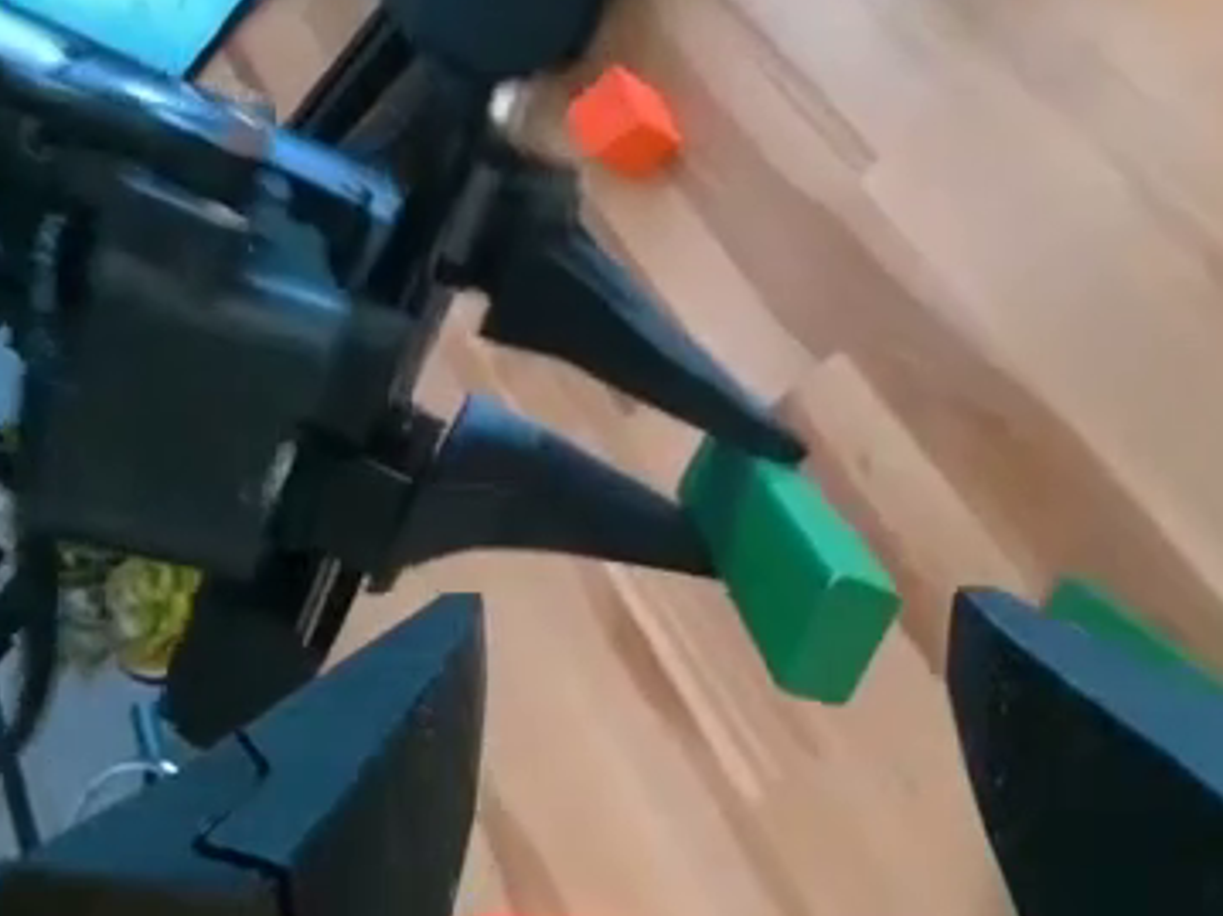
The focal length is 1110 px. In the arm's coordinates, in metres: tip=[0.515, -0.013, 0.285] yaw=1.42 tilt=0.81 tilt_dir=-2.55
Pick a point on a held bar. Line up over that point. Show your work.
Held bar: pixel (798, 577)
Spot straight below the gripper: (1197, 664)
Offset right in the picture ≈ -0.024 m
Offset up in the picture ≈ 0.012 m
Picture right, in the arm's axes = (cos(yaw), sin(yaw)) = (cos(1.42), sin(1.42)) = (0.150, 0.989)
Picture up, in the arm's axes = (-sin(yaw), cos(yaw)) = (-0.989, 0.150)
Move = offset right × picture right + offset up × picture up = -0.024 × (0.150, 0.989) + 0.012 × (-0.989, 0.150) = (-0.015, -0.022) m
Goal = tip + move = (0.515, -0.013) + (-0.015, -0.022) = (0.500, -0.035) m
Length of the move = √((-0.015)² + (-0.022)²) = 0.027 m
Lined up to begin with (within 0.02 m)? 0.027 ≥ 0.02, so no
